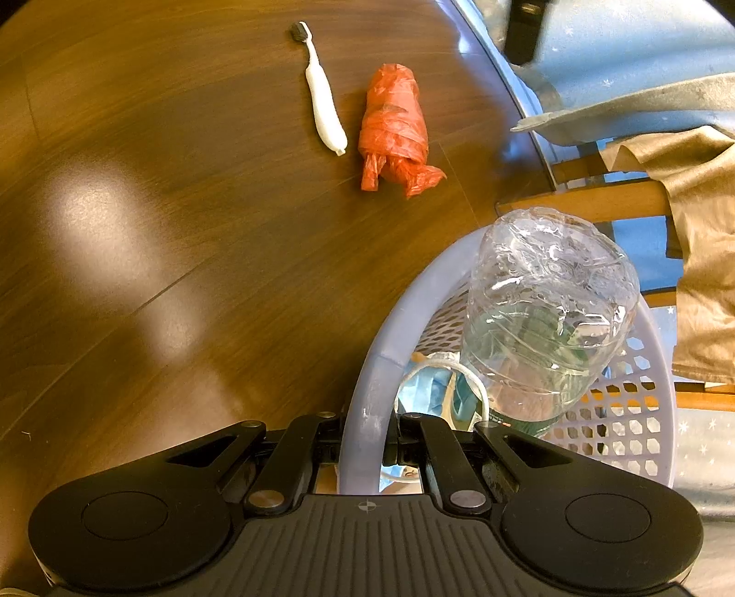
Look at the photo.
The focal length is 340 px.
The white toothbrush near (322, 101) has a depth from the camera of 0.276 metres.
The floor near (161, 207) has a depth from the camera of 0.206 metres.
The orange plastic bag near (394, 126) has a depth from the camera of 0.280 metres.
The spot at pixel (65, 414) has a depth from the camera of 0.162 metres.
The spot at pixel (100, 404) has a depth from the camera of 0.179 metres.
The spot at pixel (241, 398) has a depth from the camera of 0.243 metres.
Comparing the spot at pixel (375, 44) with the spot at pixel (94, 158), the nearer to the camera is the spot at pixel (94, 158).
The camera's distance to the spot at pixel (341, 87) comes out to 0.304 metres.
